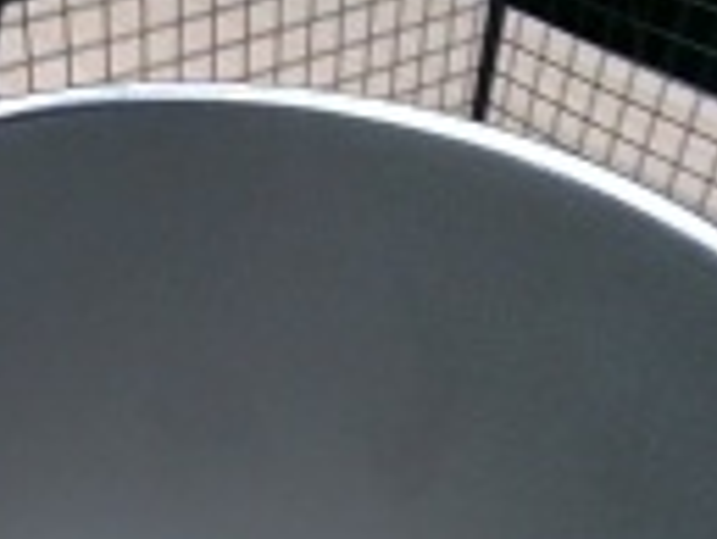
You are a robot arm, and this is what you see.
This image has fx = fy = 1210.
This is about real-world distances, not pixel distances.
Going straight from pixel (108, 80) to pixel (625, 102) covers 22.8 cm.
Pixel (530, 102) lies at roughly 57.9 cm from the camera.
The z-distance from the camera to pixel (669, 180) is 52.7 cm.
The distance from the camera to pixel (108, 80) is 57.7 cm.
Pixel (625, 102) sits 54.4 cm from the camera.
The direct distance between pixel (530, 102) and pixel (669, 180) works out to 8.0 cm.
